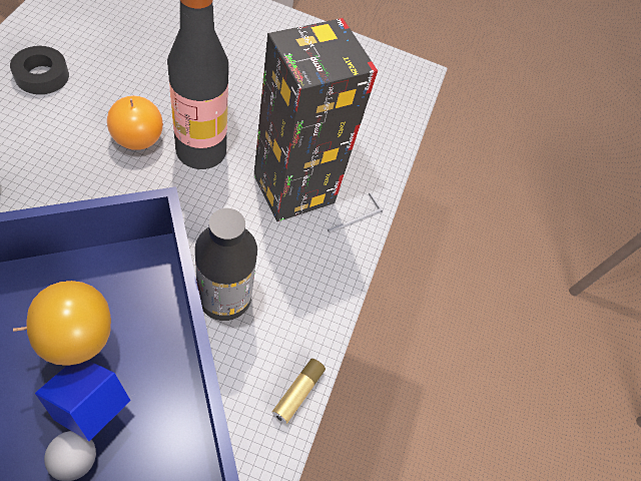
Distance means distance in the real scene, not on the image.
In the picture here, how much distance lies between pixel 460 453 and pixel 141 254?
106.1cm

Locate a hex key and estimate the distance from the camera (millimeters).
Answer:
(359,217), 673 millimeters

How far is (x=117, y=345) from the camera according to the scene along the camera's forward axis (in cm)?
55.6

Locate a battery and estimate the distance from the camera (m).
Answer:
(298, 391), 0.547 m

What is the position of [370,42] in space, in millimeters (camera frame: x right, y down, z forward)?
(72, -286, 831)

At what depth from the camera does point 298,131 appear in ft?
1.722

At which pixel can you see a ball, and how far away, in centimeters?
(69, 456), 46.7 centimeters

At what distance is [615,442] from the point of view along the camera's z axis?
146.0 cm

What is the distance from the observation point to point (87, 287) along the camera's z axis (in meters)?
0.488

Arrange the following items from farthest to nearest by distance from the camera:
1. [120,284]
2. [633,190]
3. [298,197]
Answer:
1. [633,190]
2. [298,197]
3. [120,284]

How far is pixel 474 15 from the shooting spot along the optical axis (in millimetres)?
2223

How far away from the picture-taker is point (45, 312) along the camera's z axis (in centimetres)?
46.0

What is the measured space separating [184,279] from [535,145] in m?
1.678

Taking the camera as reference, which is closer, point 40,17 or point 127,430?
point 127,430

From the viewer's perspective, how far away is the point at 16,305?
560mm

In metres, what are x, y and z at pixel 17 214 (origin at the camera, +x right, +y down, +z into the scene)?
(-0.279, -0.023, 0.529)

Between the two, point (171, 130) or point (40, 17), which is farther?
point (40, 17)

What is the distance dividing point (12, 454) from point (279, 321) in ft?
0.871

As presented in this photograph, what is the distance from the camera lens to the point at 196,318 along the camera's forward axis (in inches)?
19.97

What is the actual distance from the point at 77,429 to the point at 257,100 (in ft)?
1.468
